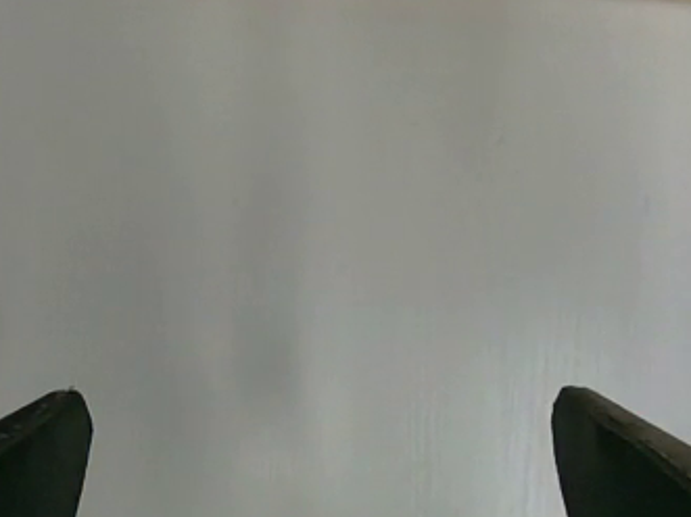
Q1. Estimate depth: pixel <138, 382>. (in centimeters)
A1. 38.4 centimeters.

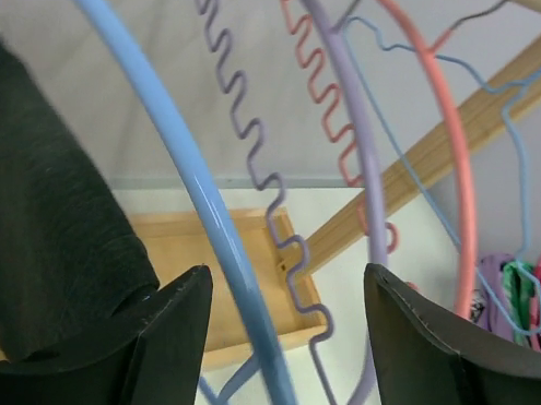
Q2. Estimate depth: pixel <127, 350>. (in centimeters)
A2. 7.8 centimeters.

